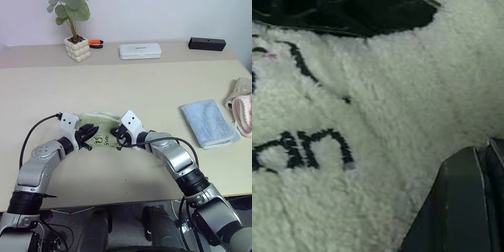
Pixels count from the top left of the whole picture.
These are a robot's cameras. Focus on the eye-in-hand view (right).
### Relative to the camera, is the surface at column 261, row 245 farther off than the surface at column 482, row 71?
No.

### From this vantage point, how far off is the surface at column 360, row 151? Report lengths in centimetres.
Approximately 9.0cm.

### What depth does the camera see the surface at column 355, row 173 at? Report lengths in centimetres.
Approximately 8.6cm.

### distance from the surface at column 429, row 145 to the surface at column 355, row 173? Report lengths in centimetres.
Approximately 1.7cm.

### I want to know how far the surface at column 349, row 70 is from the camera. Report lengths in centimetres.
Approximately 10.5cm.

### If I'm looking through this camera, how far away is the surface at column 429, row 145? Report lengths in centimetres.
Approximately 9.2cm.

